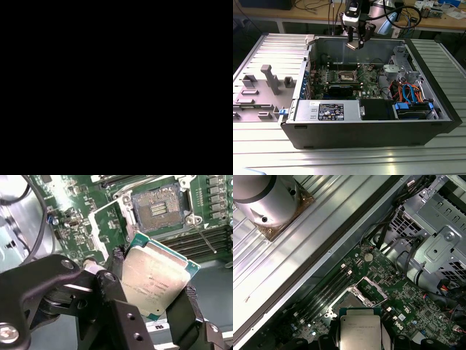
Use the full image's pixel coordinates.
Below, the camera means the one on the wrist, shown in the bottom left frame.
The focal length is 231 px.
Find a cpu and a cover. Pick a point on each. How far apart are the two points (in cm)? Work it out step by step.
Cpu: pixel (155, 279), depth ≈ 14.5 cm
Cover: pixel (107, 230), depth ≈ 31.1 cm
Gap in the image plane ≈ 9.0 cm
Depth gap = 31.1 − 14.5 = 16.6 cm
Distance = √(gap in the image plane² + depth gap²) = √(9.0² + 16.6²) = 18.9 cm
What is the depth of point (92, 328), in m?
0.10
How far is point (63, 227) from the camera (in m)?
0.31
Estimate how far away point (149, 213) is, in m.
0.29
